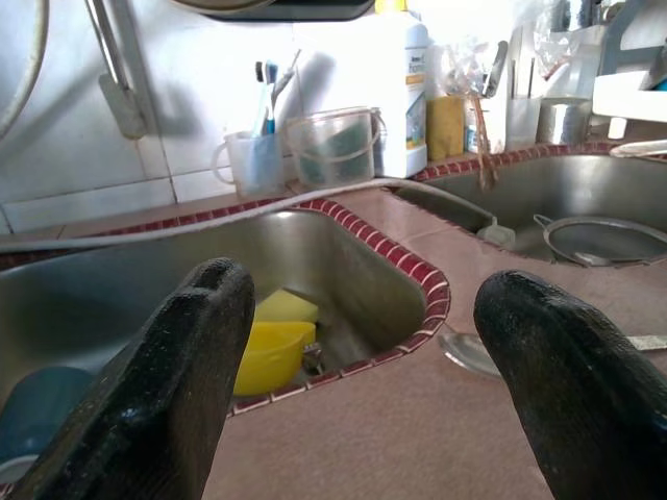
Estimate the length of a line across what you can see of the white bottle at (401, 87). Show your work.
True span ≈ 6.9 cm
Opposite edges: (373, 90), (424, 86)
Apparent span = √((424 - 373)² + (90 - 86)²) = 51 px
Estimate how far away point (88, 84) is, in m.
0.476
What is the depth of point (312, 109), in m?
0.589
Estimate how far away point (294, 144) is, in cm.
50.3
